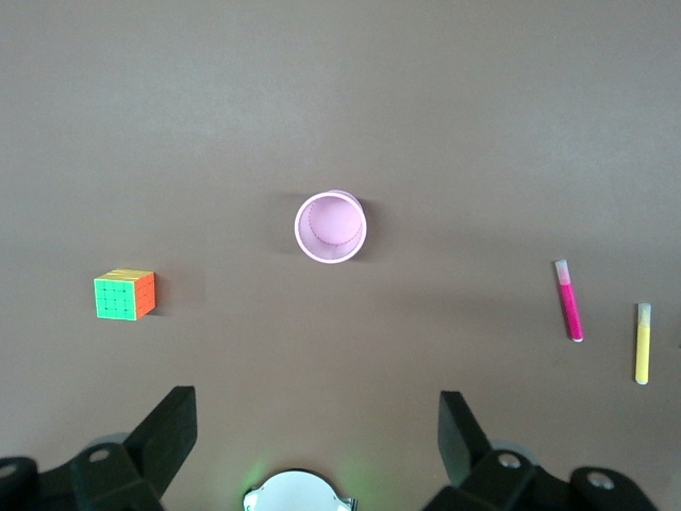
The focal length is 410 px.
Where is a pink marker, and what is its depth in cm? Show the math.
Position in the image: (570, 299)
Edges: (559, 259), (577, 341)
Span in pixels = √((577 - 559)² + (341 - 259)²) = 84 px
True span ≈ 13.0 cm
Depth = focal length · true span / span in pixels = 410 · 13.0 / 84 = 63.5 cm
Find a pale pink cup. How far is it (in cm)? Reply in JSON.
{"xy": [331, 226], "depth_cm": 59.9}
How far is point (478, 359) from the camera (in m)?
0.647
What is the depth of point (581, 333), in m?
0.621
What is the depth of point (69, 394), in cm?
69.7
